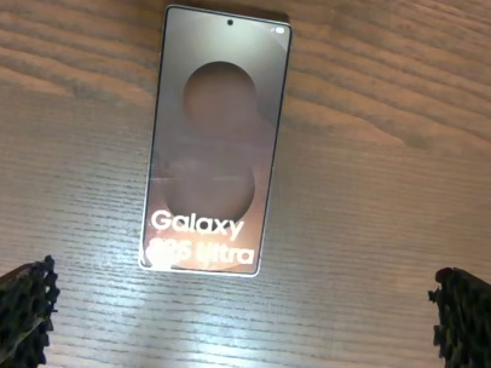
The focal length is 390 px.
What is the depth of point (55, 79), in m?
0.229
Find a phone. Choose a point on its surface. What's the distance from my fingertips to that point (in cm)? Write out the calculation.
Where the fingertips would meet: pixel (250, 289), depth ≈ 9.5 cm
Phone: pixel (225, 49), depth ≈ 23.3 cm
Ahead = object depth - fingertip depth = 23.3 - 9.5 = 13.8 cm
Right of the fingertips ≈ -1.6 cm
Down from the fingertips ≈ -9.4 cm
Distance = √(ahead² + right² + down²) = √(13.8² + (-1.6)² + (-9.4)²) = 16.8 cm
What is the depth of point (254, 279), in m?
0.269
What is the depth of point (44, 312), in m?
0.090
